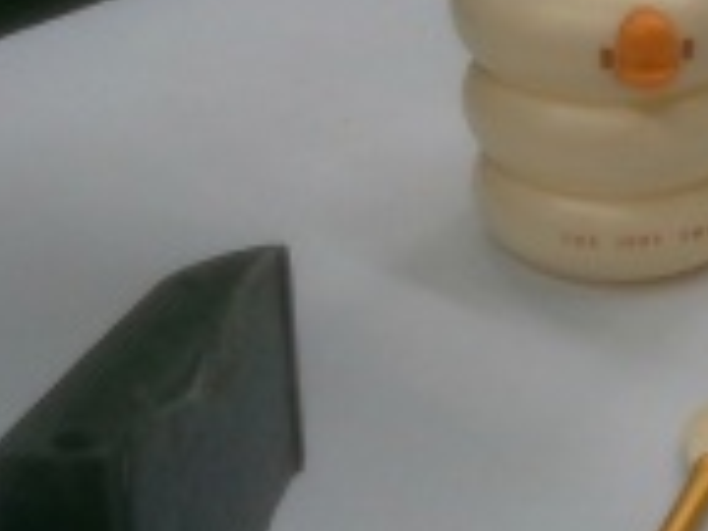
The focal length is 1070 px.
> What depth would a depth sensor at the camera report for the spot at column 145, row 341 in cm?
Around 8.3cm.
> Please compare the spot at column 322, row 213 and the spot at column 351, row 395 and say which is nearer to the camera.
The spot at column 351, row 395 is closest.
> How much is the distance from the spot at column 351, row 395 to the spot at column 81, row 179 in cm?
That's roughly 18.8cm.
> For this photo, is the spot at column 690, row 51 or the spot at column 400, row 31 closer to the camera?
The spot at column 690, row 51 is closer.
> is the camera less than 73cm away from the spot at column 562, row 159
Yes
> What is the distance between the camera and the spot at column 81, row 179 in cm?
I'd estimate 45.3cm.
> Tell me how far it is between the spot at column 400, row 31 and the spot at column 690, row 51. [cm]
Around 27.6cm.
